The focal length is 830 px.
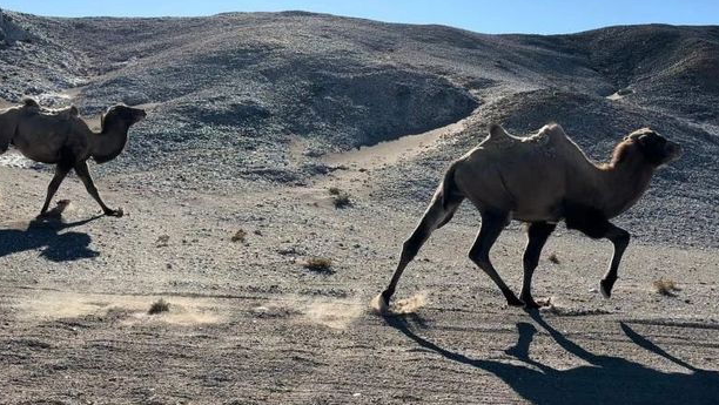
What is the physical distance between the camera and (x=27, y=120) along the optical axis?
17.5 m

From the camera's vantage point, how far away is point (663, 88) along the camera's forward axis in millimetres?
57094

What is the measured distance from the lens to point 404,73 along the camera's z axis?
45723 mm

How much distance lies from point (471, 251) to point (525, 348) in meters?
2.14

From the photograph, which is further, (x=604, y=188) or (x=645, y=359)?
(x=604, y=188)

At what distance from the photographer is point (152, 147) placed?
3106 cm

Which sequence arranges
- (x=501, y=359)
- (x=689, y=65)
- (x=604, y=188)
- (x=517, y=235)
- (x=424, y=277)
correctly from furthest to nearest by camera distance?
(x=689, y=65) > (x=517, y=235) > (x=424, y=277) > (x=604, y=188) > (x=501, y=359)

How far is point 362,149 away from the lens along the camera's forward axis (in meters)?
36.0

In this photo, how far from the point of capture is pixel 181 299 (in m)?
11.0

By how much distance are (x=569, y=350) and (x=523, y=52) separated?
6369cm

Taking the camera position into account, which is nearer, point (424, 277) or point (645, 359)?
point (645, 359)

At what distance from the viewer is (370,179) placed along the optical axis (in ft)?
96.4

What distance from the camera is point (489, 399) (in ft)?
24.8

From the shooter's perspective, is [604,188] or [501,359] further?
[604,188]

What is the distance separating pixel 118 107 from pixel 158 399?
13019 millimetres

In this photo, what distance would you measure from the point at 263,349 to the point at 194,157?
22.3m

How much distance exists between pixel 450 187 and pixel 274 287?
9.95 ft

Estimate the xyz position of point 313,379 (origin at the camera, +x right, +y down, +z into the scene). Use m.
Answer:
(-0.44, 1.68, 7.95)

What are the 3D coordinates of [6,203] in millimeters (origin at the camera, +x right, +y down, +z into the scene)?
(-7857, 24, 18643)

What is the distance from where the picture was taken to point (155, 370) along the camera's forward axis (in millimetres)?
7969

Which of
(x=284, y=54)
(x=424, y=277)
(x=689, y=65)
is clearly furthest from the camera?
(x=689, y=65)

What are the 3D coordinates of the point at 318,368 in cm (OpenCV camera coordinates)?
(-40, 164, 830)

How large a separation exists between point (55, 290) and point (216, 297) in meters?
2.14
